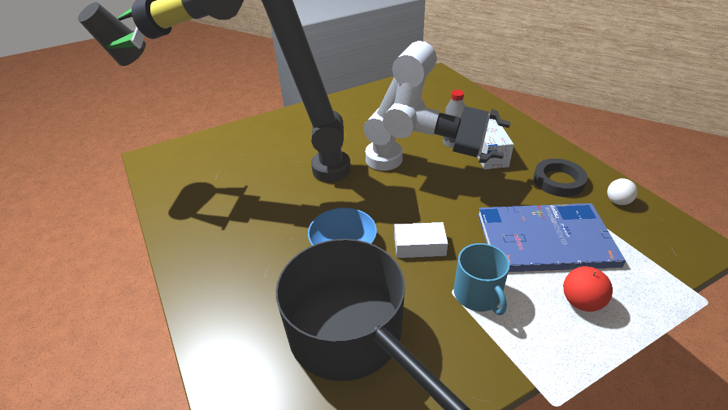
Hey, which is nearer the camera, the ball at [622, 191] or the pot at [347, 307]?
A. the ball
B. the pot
B. the pot
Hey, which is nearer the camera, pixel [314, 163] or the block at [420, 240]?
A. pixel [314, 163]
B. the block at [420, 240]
B. the block at [420, 240]
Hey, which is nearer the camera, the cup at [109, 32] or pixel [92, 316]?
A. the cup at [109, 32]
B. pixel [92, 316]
A. the cup at [109, 32]
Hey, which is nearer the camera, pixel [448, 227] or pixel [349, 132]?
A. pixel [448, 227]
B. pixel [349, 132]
A. pixel [448, 227]
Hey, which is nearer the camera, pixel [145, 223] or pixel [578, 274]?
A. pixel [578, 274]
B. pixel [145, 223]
A. pixel [578, 274]
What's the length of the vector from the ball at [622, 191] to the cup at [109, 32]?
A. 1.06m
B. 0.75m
A. 1.06m
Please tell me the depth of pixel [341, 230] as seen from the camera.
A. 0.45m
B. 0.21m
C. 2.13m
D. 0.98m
D. 0.98m
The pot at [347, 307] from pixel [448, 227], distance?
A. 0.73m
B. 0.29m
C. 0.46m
B. 0.29m
